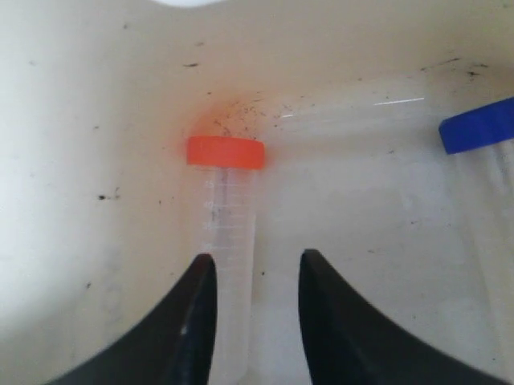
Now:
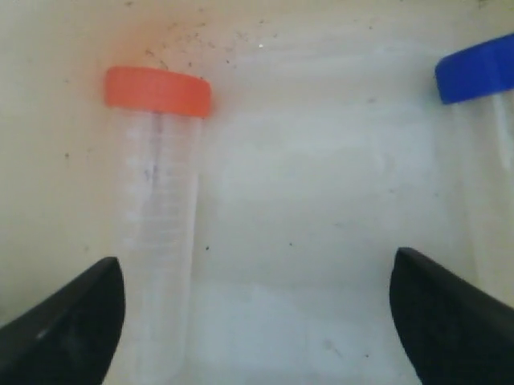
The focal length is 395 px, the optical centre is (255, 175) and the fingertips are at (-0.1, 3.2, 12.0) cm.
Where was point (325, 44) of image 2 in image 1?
[352, 110]
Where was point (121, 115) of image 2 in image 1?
[197, 171]
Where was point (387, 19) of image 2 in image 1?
[399, 91]
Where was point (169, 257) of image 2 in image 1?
[235, 278]
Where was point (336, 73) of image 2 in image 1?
[361, 131]
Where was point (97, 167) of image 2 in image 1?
[181, 209]
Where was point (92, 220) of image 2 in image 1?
[178, 250]
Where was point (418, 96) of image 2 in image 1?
[427, 147]
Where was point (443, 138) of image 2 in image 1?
[450, 180]
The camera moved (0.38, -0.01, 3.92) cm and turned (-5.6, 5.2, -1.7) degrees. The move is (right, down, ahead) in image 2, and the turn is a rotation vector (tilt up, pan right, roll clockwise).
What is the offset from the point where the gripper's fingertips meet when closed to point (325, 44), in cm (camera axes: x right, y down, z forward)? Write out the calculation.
Match in image 1: (352, 110)
Lens distortion: small
Without the rotation = (352, 110) rotated by (5.6, -5.2, 1.7) degrees = (319, 74)
Disparity in y = 74 − 44 = 30 px
Pixels from centre = 74 − 175 = -101 px
Depth = (focal length × move down − pixels from centre × move ahead) / disparity = (395 × (-0.01) − (-101) × 3.92) / 30 = (-3.95 − (-395.92)) / 30 = 391.97 / 30 = 13.1 cm
Right of the camera = (x − centre x) × depth / focal length = (325 − 255) × 13.1 / 395 = 2.3 cm
Down from the camera = (y − centre y) × depth / focal length = (44 − 175) × 13.1 / 395 = -4.3 cm
From the fingertips = (right, down, depth) − fingertips = (2.3, -4.3, 13.1) − (-0.1, 3.2, 12.0) = (2.4, -7.5, 1.1) cm
If I closed now, would that point be between the fingertips? no
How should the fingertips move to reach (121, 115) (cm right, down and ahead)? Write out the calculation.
Match in image 1: (197, 171)
Lens distortion: small
Without the rotation = (197, 171) rotated by (5.6, -5.2, 1.7) degrees = (160, 129)
Disparity in x = 160 − 121 = 39 px
Pixels from centre = 160 − 255 = -95 px
Depth = (focal length × move right − pixels from centre × move ahead) / disparity = (395 × 0.38 − (-95) × 3.92) / 39 = (150.1 − (-372.4)) / 39 = 522.5 / 39 = 13.4 cm
Right of the camera = (x − centre x) × depth / focal length = (121 − 255) × 13.4 / 395 = -4.5 cm
Down from the camera = (y − centre y) × depth / focal length = (115 − 175) × 13.4 / 395 = -2.0 cm
From the fingertips = (right, down, depth) − fingertips = (-4.5, -2.0, 13.4) − (-0.1, 3.2, 12.0) = (-4.4, -5.2, 1.4) cm
If I closed now, would that point be between the fingertips? no
